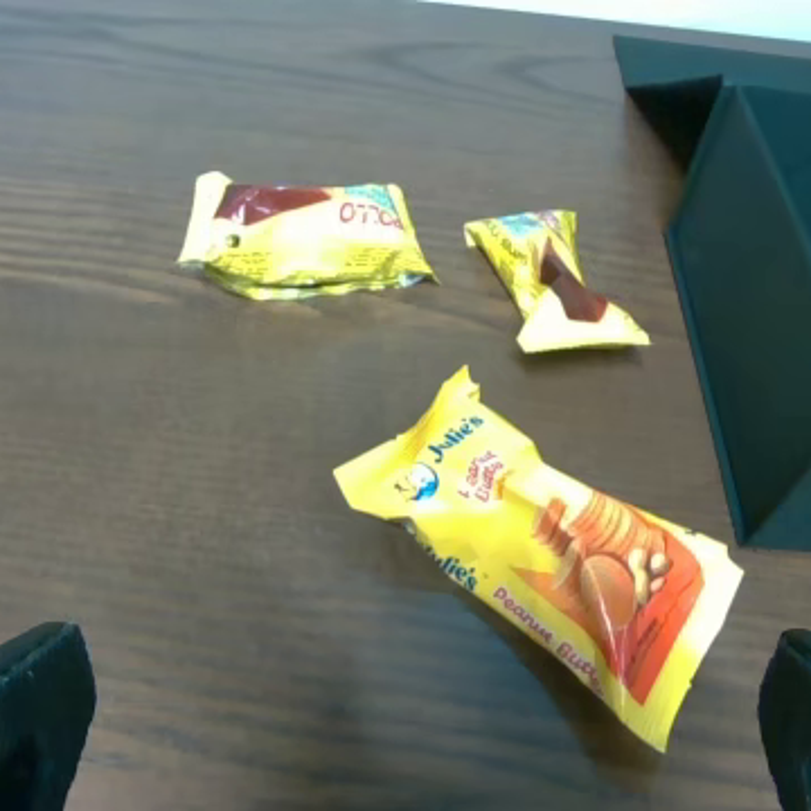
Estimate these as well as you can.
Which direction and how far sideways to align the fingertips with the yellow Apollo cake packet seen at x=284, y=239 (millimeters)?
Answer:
Left 56 mm
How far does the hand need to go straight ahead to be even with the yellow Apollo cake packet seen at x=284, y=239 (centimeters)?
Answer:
22.7 cm
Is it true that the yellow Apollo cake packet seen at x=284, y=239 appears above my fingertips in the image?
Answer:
Yes
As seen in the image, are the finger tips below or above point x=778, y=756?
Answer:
Above
